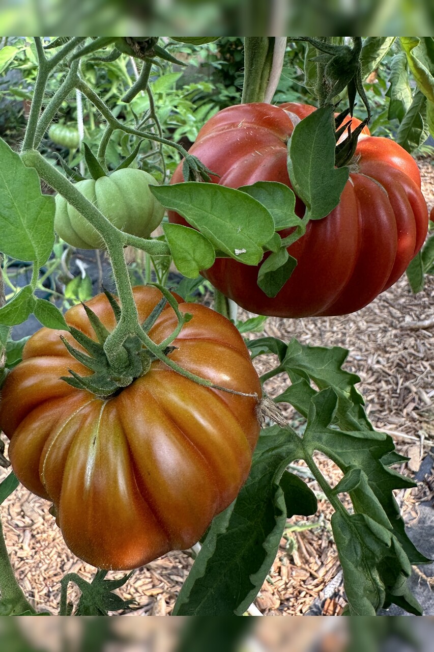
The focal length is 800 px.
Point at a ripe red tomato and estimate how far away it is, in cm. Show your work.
Location: (331, 240)
Endpoints: (200, 130), (399, 275)
Span in pixels = √((399 − 200)² + (275 − 130)²) = 246 px
Actual span ≈ 10.9 cm
Depth = focal length × actual span ÷ span in pixels = 800 × 10.9 ÷ 246 = 35.4 cm
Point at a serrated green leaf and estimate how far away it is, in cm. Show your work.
Location: (242, 535)
Endpoints: (206, 615), (290, 431)
Span in pixels = √((290 − 206)² + (615 − 431)²) = 202 px
Actual span ≈ 8.4 cm
Depth = focal length × actual span ÷ span in pixels = 800 × 8.4 ÷ 202 = 33.3 cm
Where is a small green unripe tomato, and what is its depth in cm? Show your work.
Location: (114, 207)
Endpoints: (55, 227), (157, 184)
Span in pixels = √((157 − 55)² + (227 − 184)²) = 111 px
Actual span ≈ 5.0 cm
Depth = focal length × actual span ÷ span in pixels = 800 × 5.0 ÷ 111 = 36.0 cm
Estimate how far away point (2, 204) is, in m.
0.247
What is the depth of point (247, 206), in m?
0.263
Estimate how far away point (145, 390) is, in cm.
29.5
